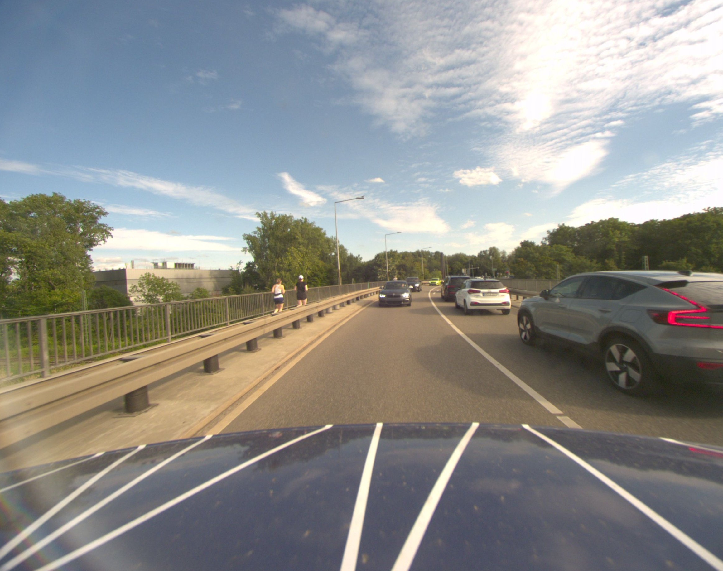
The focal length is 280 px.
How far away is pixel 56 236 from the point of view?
72167 mm

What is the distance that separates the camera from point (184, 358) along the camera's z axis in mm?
3688

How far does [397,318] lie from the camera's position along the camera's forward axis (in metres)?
11.7

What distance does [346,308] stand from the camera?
15243mm

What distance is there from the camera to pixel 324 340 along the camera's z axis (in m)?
7.92

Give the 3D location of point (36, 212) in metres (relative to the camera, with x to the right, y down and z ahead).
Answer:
(-85.24, -19.41, 80.70)

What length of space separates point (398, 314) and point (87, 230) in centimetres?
10325

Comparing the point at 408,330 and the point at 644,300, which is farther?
the point at 408,330

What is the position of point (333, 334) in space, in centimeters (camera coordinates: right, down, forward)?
(-78, 148, 860)

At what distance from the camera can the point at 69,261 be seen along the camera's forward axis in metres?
73.8

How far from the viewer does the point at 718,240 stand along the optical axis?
191 feet

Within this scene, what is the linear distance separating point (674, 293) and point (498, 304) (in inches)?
302

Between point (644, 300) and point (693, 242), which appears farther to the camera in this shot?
point (693, 242)

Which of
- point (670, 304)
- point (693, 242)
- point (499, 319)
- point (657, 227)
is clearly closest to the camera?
point (670, 304)

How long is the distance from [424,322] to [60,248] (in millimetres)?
96170

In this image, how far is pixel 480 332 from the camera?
8285 mm

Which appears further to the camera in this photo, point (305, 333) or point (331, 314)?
point (331, 314)

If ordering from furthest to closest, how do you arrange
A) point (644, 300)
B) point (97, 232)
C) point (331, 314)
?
point (97, 232) → point (331, 314) → point (644, 300)

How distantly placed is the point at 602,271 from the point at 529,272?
1646cm

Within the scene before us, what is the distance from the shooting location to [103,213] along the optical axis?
84.2 metres

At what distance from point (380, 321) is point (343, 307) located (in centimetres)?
422

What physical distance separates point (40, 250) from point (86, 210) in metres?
22.8

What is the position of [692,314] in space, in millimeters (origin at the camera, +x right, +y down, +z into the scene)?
(3476, 301, 2745)
